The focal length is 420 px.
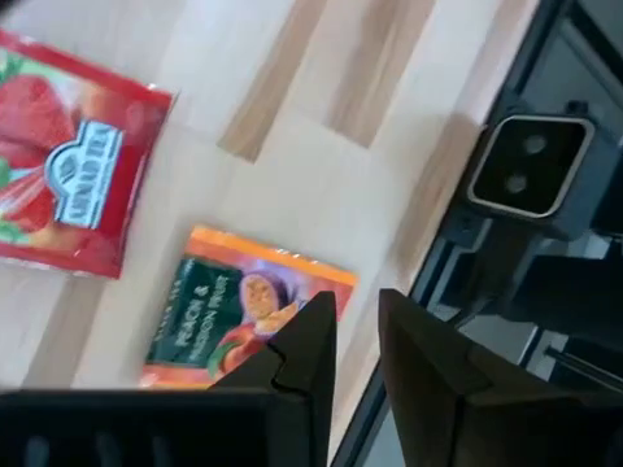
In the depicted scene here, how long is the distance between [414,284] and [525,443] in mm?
170

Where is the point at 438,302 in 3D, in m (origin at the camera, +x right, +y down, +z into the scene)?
(0.065, 0.036, 0.214)

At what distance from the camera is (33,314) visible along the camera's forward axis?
0.139m

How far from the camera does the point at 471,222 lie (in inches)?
8.13

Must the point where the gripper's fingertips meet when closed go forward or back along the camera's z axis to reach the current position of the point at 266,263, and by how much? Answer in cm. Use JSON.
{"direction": "forward", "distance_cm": 5.9}

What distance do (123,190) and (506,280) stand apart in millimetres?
157

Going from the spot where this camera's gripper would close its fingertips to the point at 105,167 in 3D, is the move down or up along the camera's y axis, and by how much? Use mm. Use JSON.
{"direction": "up", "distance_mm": 41}

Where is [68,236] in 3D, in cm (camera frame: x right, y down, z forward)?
(-7.7, 0.1, 13.5)

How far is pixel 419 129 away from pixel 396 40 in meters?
0.038

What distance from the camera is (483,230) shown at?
0.682 feet

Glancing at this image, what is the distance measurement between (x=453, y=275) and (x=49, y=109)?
18.1cm

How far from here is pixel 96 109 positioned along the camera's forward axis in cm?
13.1

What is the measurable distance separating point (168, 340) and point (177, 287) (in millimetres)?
21

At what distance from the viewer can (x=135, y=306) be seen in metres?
0.152

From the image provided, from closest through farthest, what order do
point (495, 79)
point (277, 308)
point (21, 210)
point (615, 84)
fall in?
point (21, 210) → point (277, 308) → point (495, 79) → point (615, 84)

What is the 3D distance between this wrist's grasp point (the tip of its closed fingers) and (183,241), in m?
0.076

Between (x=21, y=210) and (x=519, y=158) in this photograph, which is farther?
(x=519, y=158)

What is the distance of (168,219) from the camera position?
150mm

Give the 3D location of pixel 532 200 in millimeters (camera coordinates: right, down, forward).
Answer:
(91, -14, 170)

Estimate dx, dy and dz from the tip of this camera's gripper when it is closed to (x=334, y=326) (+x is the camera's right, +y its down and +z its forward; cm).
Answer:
(-0.8, -0.1, -2.4)

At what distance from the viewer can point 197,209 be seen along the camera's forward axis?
0.154 m

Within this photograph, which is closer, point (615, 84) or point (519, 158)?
point (519, 158)

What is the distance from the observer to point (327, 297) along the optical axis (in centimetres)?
10.0

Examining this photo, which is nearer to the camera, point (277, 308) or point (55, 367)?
point (55, 367)

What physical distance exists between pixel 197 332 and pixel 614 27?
79.63 inches

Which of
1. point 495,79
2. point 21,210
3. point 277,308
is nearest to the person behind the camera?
point 21,210

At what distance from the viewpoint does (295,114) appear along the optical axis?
0.530 ft
